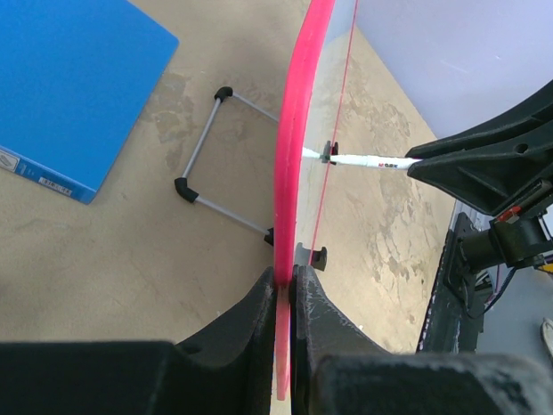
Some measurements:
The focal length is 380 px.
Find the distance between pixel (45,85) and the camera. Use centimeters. Its depth is about 29.8 cm.
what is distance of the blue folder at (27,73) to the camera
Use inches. Around 11.6 in.
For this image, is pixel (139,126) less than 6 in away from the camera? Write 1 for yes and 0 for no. 0
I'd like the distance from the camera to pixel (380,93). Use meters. Estimated at 0.698 m.
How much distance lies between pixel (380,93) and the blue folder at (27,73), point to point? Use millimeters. It's about 562 mm.
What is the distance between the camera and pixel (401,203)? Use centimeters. It's roughly 59.7 cm from the lens.
